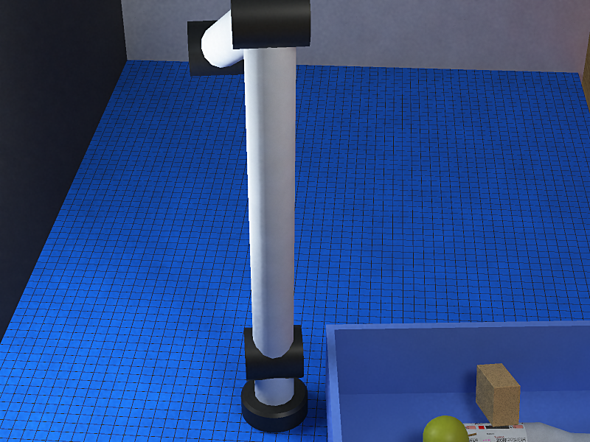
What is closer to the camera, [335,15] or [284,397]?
[284,397]

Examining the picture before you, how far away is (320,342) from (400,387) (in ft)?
0.511

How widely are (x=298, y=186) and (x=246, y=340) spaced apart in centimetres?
59.4

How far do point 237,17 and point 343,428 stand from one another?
650mm

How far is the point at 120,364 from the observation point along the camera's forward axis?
1.595m

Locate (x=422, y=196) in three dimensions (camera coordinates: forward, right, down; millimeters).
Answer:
(1949, 224, -43)

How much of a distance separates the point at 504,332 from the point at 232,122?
0.866 m

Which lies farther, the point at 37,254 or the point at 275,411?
the point at 37,254

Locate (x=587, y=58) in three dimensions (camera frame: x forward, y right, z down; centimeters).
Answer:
(387.6, 101.6, -56.5)

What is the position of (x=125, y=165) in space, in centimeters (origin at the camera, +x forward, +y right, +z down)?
(204.0, -31.0, -10.2)

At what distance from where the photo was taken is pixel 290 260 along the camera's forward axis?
1.310 meters

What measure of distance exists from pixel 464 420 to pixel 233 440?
0.309 metres

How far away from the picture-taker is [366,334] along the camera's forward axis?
1475 mm

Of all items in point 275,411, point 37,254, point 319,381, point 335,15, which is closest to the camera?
point 275,411

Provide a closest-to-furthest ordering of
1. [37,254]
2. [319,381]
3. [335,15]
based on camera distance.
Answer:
[319,381]
[37,254]
[335,15]

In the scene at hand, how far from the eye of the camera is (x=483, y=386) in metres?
1.430

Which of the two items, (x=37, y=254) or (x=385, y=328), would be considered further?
(x=37, y=254)

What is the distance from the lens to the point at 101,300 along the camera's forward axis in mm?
1716

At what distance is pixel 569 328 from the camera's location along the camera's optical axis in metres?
1.476

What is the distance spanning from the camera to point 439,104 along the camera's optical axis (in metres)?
2.223

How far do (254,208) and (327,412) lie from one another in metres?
0.355

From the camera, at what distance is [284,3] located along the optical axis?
1.048 meters

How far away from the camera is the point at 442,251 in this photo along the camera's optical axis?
1.814 metres
